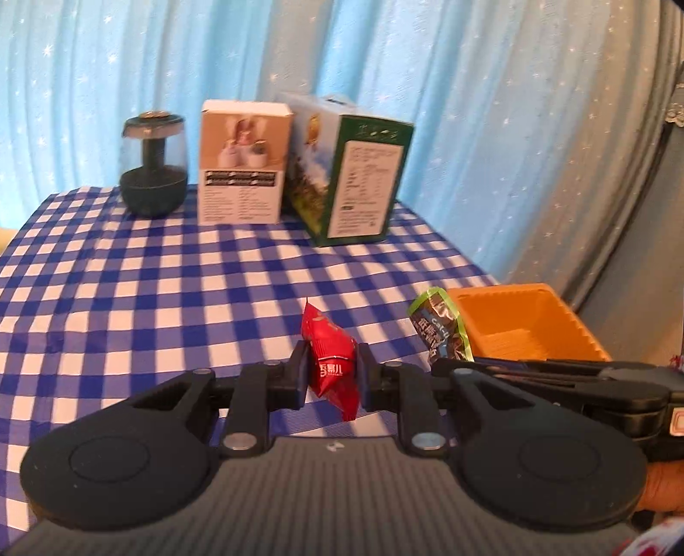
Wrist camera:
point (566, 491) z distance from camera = 3.8 centimetres
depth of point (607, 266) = 96.3 centimetres
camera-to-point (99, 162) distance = 64.9 centimetres
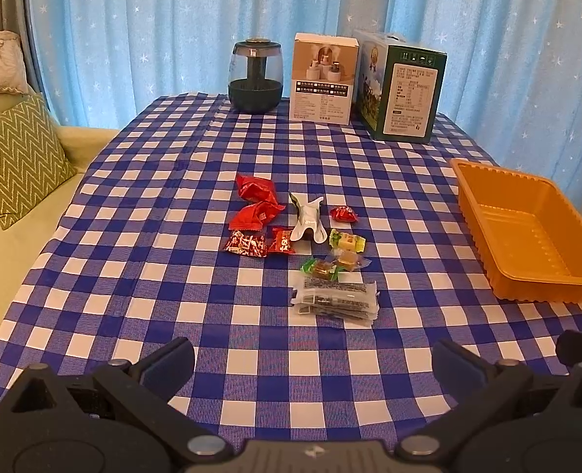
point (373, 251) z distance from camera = 45.6 centimetres
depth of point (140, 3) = 94.9 centimetres
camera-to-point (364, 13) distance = 80.3 centimetres
